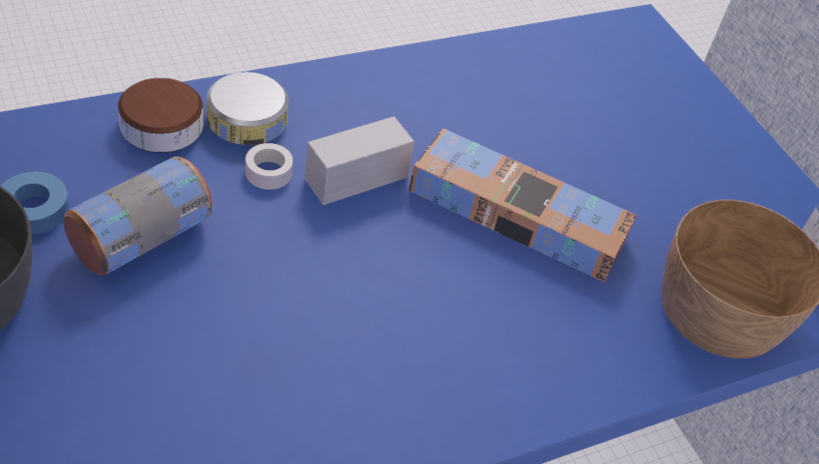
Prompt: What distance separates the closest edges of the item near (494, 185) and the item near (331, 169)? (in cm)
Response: 1

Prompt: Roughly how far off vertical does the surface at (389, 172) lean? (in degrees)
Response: 0

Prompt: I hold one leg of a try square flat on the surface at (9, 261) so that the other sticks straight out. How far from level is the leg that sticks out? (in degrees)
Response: 90

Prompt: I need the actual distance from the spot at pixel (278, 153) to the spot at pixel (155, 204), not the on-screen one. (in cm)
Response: 17

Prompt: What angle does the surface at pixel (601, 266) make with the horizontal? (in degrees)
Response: 90

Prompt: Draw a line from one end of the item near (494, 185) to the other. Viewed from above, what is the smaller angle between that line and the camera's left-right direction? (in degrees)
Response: 27

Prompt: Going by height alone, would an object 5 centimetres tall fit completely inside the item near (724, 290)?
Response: yes

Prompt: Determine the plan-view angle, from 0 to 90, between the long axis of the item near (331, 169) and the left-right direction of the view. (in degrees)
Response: 31

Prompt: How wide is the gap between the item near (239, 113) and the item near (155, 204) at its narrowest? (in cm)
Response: 9

